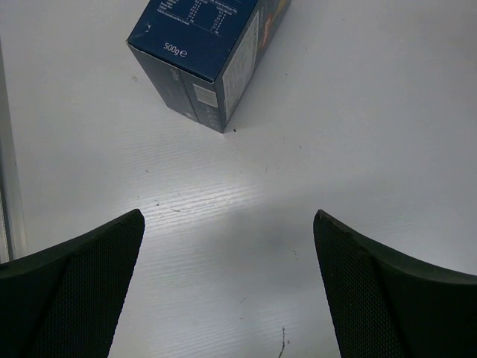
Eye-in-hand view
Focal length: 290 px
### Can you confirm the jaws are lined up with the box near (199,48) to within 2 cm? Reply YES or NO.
NO

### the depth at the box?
I'd estimate 21.9 cm.

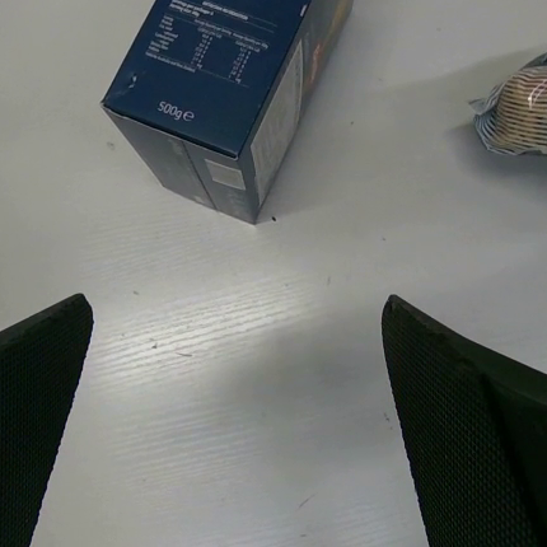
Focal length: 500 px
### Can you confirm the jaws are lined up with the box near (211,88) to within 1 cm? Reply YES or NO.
NO

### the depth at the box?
I'd estimate 24.3 cm.

